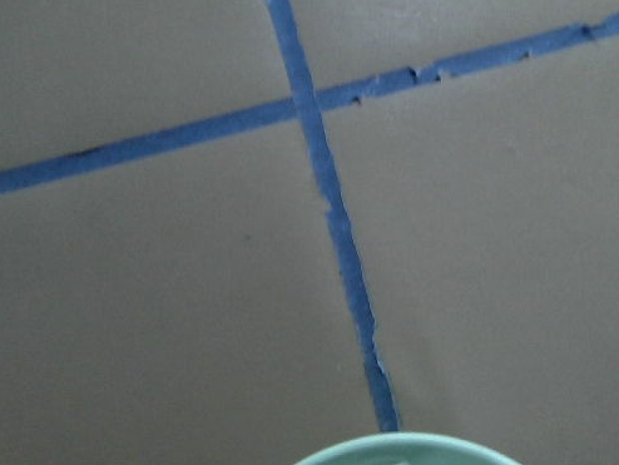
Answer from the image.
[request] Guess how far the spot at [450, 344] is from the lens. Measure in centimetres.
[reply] 26.6 cm
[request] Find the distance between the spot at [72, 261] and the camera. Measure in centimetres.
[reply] 28.0 cm
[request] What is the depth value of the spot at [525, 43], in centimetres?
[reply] 28.4 cm
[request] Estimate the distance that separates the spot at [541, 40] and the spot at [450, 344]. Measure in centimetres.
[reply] 15.6 cm
